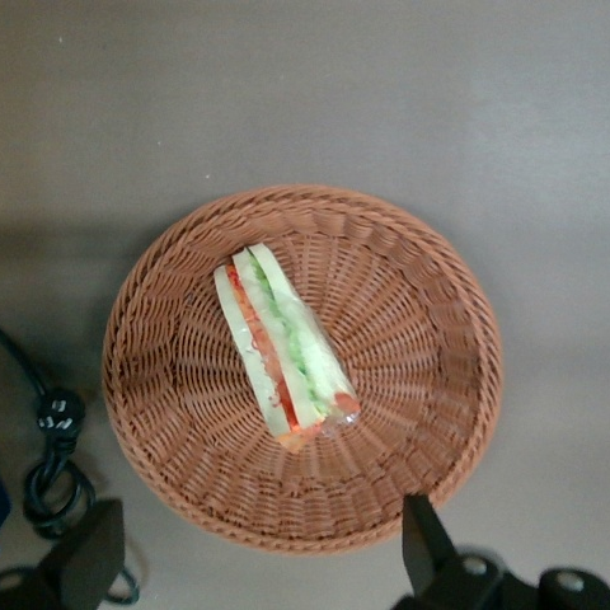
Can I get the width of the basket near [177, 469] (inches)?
Around 11.4 inches across.
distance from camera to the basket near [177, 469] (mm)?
That's 386 millimeters.
